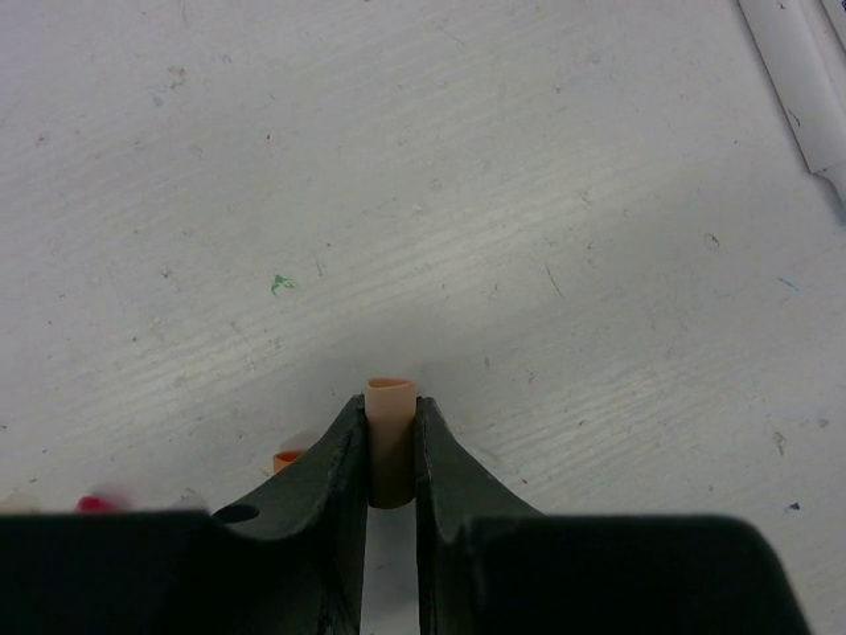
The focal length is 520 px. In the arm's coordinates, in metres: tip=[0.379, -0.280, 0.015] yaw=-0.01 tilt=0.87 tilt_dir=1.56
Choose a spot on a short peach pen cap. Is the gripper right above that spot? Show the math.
Short peach pen cap: pixel (391, 430)
Where the gripper would land: (402, 406)
Error right in the image ≈ -0.002 m
Error up in the image ≈ -0.003 m
Image right, in the arm's axes = (cos(yaw), sin(yaw)) = (cos(-0.01), sin(-0.01)) = (1.000, -0.010)
Image up, in the arm's axes = (-sin(yaw), cos(yaw)) = (0.010, 1.000)
Move = error right × image right + error up × image up = -0.002 × (1.000, -0.010) + (-0.003) × (0.010, 1.000) = (-0.002, -0.003) m
Target = tip + move = (0.379, -0.280) + (-0.002, -0.003) = (0.377, -0.283) m
Length of the move = √((-0.002)² + (-0.003)²) = 0.004 m
Lined up (within 0.02 m)? 0.004 < 0.02, so yes
